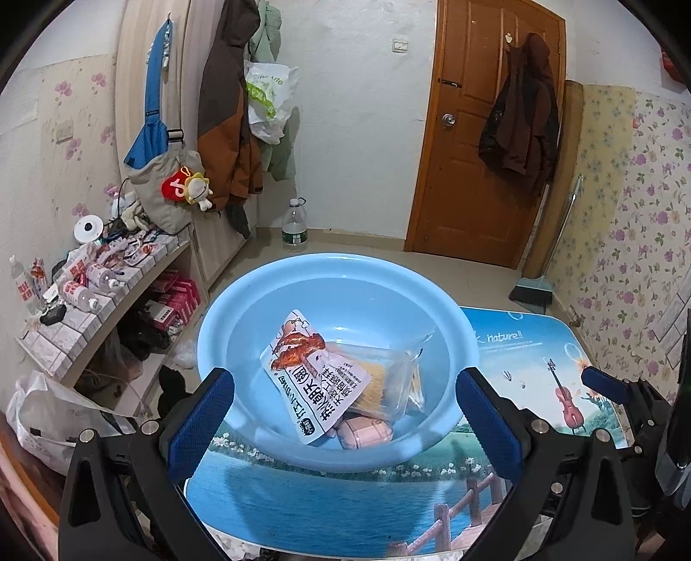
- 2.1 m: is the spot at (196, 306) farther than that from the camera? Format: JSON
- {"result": false}
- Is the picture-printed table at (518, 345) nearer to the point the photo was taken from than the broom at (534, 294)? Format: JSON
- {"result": true}
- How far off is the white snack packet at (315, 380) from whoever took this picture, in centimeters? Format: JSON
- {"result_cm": 21.9}
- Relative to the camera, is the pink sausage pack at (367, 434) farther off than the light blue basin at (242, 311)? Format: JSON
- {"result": false}
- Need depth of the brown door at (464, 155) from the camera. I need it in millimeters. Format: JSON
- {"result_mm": 1297}
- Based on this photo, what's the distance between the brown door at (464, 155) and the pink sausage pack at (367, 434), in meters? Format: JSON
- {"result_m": 1.588}
